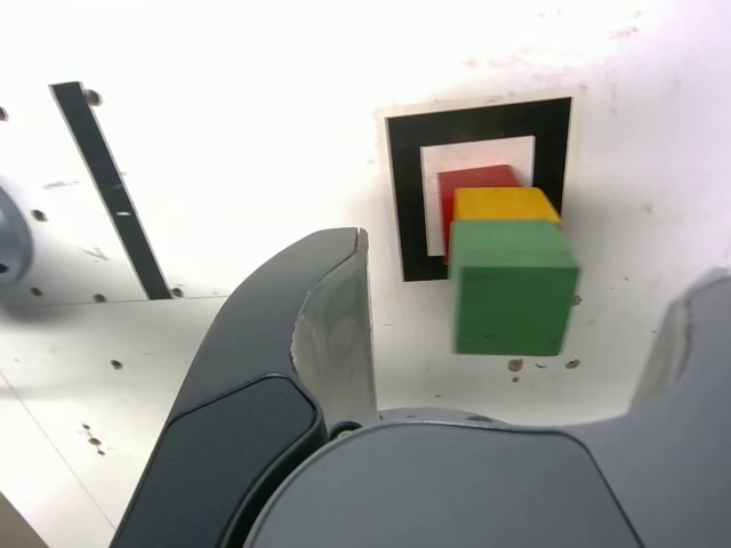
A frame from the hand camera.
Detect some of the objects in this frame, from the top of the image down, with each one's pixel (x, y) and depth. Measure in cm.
1. red cube: [501, 175]; 24.7 cm
2. yellow cube: [471, 203]; 20.8 cm

